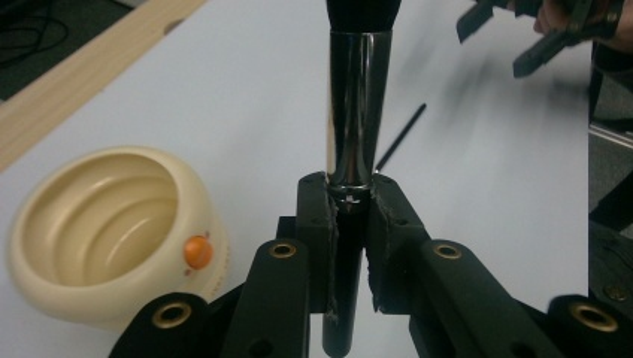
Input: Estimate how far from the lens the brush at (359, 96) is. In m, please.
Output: 0.080 m
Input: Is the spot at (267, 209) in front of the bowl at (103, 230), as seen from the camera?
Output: No
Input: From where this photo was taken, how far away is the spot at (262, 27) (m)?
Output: 0.418 m
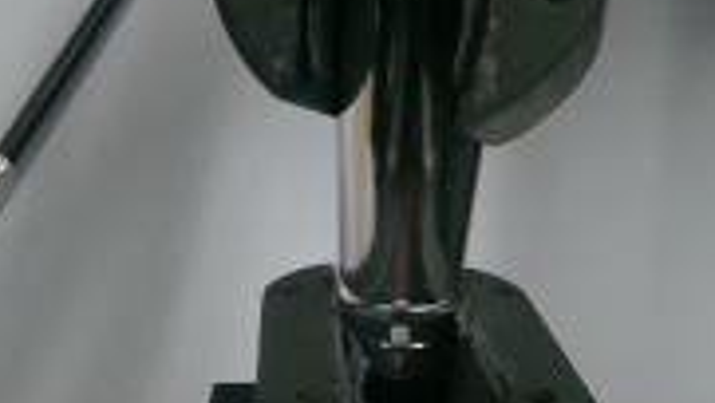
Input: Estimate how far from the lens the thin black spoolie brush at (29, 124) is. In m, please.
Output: 0.211 m
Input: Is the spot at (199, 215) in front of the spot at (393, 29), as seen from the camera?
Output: No
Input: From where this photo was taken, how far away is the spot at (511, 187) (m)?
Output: 0.226 m
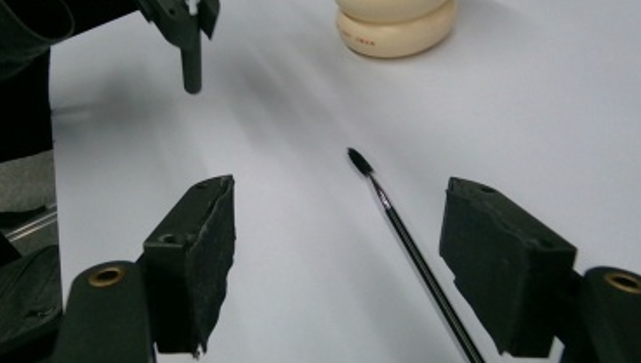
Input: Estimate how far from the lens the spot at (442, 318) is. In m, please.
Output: 0.189 m
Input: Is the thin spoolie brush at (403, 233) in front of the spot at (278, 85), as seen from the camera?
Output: Yes
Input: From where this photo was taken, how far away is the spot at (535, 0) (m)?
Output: 0.339 m
